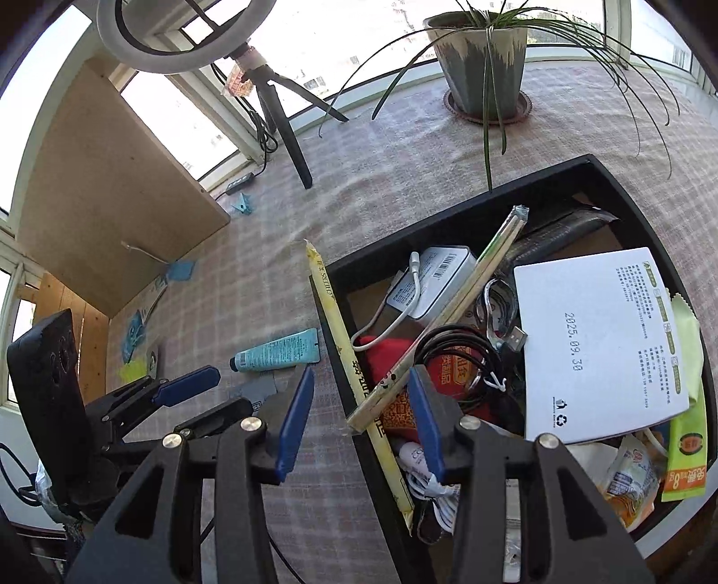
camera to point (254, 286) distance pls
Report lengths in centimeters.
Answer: Depth: 34.0 centimeters.
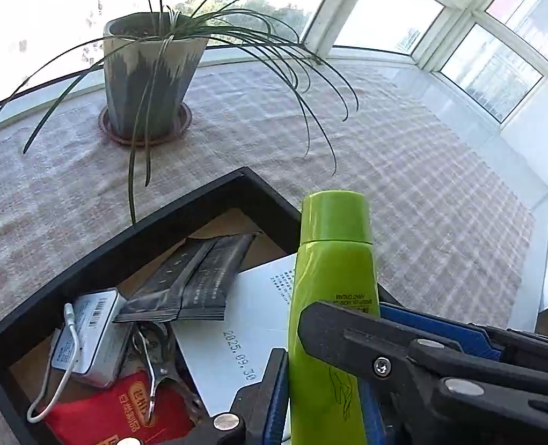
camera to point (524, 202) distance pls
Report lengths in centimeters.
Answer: Depth: 74.3 centimeters.
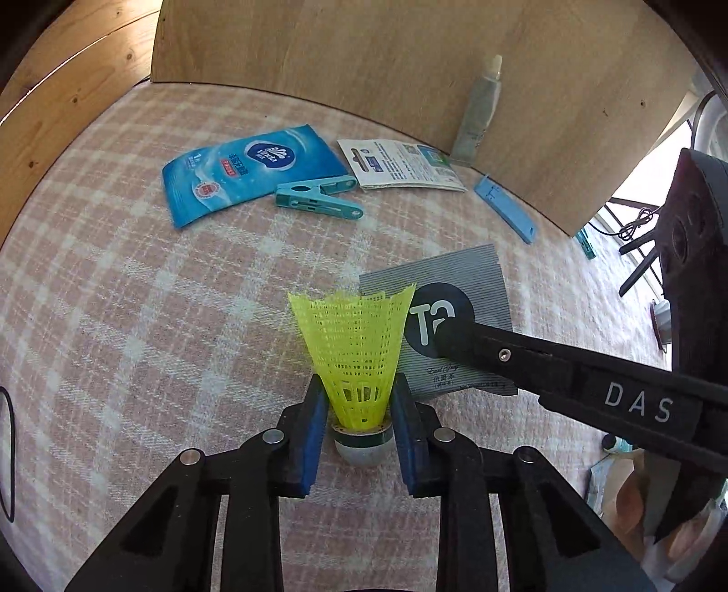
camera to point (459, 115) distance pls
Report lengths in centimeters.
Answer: Depth: 20.1 centimeters.
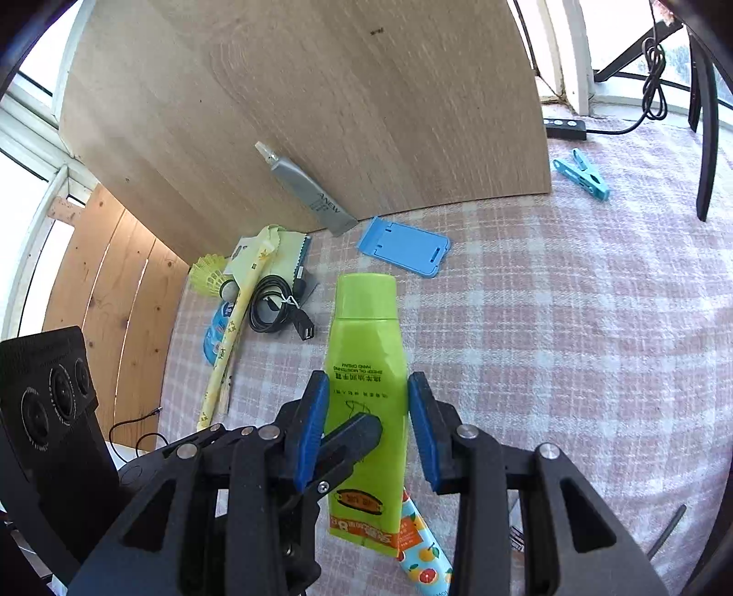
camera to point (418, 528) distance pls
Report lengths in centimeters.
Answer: Depth: 13.8 centimeters.
